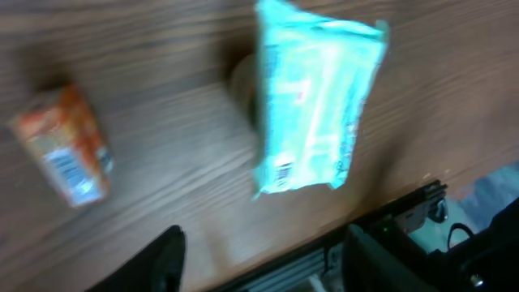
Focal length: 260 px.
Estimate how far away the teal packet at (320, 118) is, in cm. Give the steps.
Physical span ~ 10.8 cm
Opposite edges: (320, 15), (321, 183)
Span in the image = sqrt((321 - 320)**2 + (183 - 15)**2) = 168 px
Distance from the camera = focal length * physical span / span in the image = 260 * 10.8 / 168 = 16.7 cm
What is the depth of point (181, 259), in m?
0.09
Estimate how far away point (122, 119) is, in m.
0.22
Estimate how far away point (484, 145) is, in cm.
47.0
